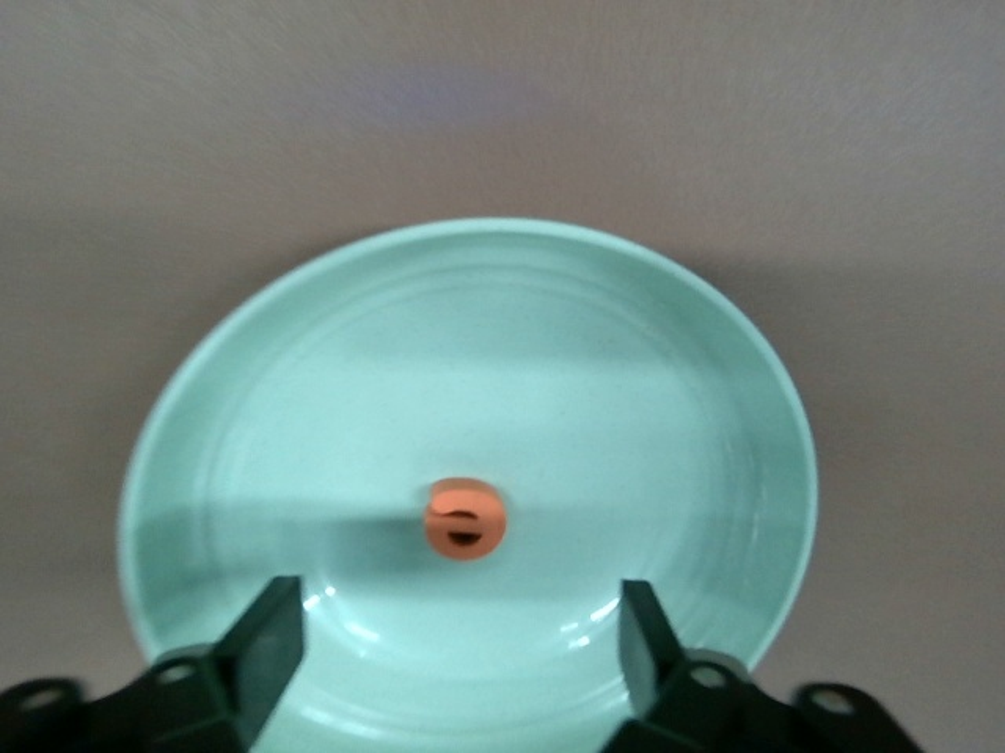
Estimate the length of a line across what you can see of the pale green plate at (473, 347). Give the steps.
Real size ≈ 19.1 cm
Edge pixels: (124, 486), (817, 486)
Apparent size = 817 − 124 = 693 px
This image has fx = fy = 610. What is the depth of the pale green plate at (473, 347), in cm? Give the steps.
Distance from the camera = focal length × real size / apparent size = 610 × 19.1 / 693 = 16.8 cm
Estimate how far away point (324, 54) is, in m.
0.15
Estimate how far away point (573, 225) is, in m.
0.17
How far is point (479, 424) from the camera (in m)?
0.18
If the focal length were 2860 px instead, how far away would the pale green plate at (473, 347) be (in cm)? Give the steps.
Distance from the camera = focal length × real size / apparent size = 2860 × 19.1 / 693 = 78.8 cm
